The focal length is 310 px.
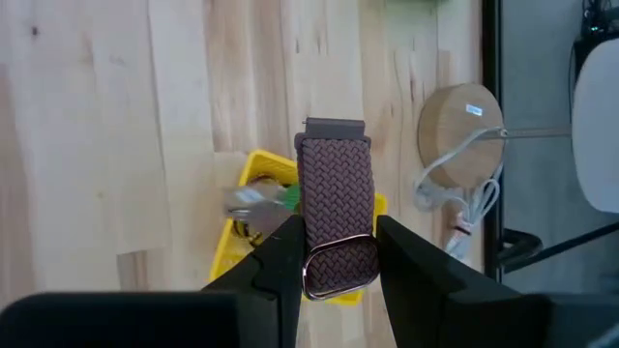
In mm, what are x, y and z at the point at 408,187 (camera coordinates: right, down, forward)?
(129, 15, 414)

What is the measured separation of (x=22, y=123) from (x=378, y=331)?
16.62 inches

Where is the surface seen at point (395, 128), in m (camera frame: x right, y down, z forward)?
(0.107, -0.060, 0.397)

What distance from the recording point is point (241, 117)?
0.306 meters

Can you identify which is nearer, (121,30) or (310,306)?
(121,30)

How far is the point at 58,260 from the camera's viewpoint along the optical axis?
24.4 cm

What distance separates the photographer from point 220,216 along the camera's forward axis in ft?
0.989

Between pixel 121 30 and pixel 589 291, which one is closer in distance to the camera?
pixel 121 30

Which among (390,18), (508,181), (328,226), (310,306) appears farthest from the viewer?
(508,181)

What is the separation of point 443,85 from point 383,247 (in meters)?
0.407

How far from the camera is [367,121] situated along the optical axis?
37.6 centimetres

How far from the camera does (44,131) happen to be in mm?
236

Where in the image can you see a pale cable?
(462, 197)

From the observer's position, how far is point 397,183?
405 mm

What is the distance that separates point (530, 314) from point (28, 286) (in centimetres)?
31.9

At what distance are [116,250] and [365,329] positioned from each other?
29.6 cm

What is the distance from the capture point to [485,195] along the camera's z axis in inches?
17.23

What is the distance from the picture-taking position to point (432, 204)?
0.420 metres
